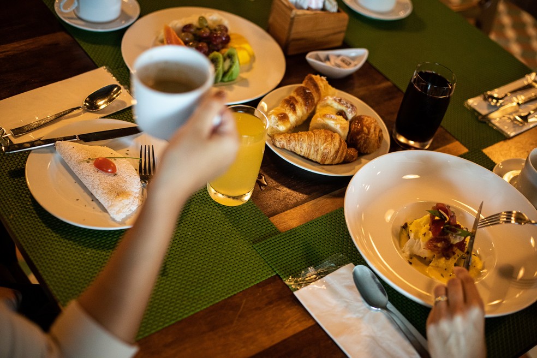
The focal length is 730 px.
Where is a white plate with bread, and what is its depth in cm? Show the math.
Pixel: (70, 187)
Edge pixels: (42, 206), (142, 132)
Apparent size = sqrt((142 - 42)^2 + (206 - 132)^2) = 124 px
Actual size: about 15.8 cm
Depth = focal length * actual size / apparent size = 730 * 15.8 / 124 = 93.0 cm
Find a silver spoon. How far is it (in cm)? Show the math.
Pixel: (87, 105)
Edge pixels: (12, 133), (120, 90)
Apparent size = sqrt((120 - 12)^2 + (133 - 90)^2) = 116 px
Actual size: about 17.0 cm
Depth = focal length * actual size / apparent size = 730 * 17.0 / 116 = 107.0 cm
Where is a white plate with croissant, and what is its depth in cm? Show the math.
Pixel: (322, 136)
Edge pixels: (257, 108), (386, 152)
Apparent size = sqrt((386 - 257)^2 + (152 - 108)^2) = 136 px
Actual size: about 19.7 cm
Depth = focal length * actual size / apparent size = 730 * 19.7 / 136 = 105.7 cm
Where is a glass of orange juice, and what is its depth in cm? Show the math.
Pixel: (244, 160)
Edge pixels: (228, 205), (256, 109)
Apparent size = sqrt((256 - 228)^2 + (205 - 109)^2) = 100 px
Actual size: about 13.2 cm
Depth = focal length * actual size / apparent size = 730 * 13.2 / 100 = 96.4 cm
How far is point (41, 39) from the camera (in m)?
1.159
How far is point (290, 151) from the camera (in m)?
1.057
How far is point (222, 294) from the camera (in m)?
0.886
